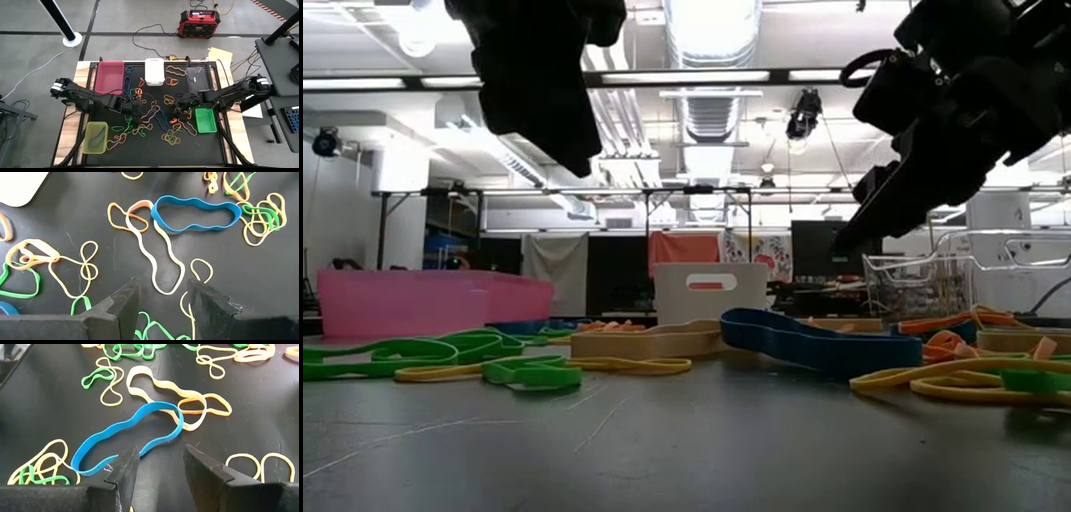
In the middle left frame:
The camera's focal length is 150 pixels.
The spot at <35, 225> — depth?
23.7 cm.

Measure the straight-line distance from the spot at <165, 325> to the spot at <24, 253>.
Straight line: 23.2 cm.

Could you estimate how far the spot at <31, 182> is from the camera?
It's 23.6 cm away.

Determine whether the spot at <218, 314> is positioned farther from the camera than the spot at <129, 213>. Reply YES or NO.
NO

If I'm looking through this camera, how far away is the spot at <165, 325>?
Approximately 22.3 cm.

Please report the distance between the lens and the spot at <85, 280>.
I'd say 22.6 cm.

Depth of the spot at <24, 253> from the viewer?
I'd say 21.9 cm.

